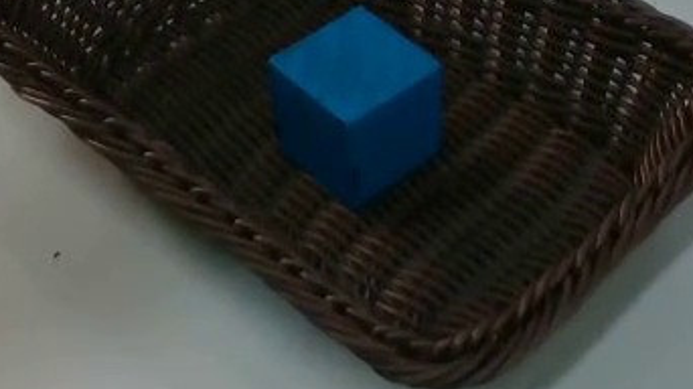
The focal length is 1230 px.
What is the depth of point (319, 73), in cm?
47.5
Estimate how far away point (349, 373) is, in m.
0.457
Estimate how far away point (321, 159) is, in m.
0.491
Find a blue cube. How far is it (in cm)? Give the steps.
Position in the image: (355, 88)
Edge pixels: (314, 33), (404, 177)
Span in pixels = √((404 - 314)² + (177 - 33)²) = 170 px
Physical span ≈ 6.8 cm
Distance = focal length · physical span / span in pixels = 1230 · 6.8 / 170 = 49.2 cm
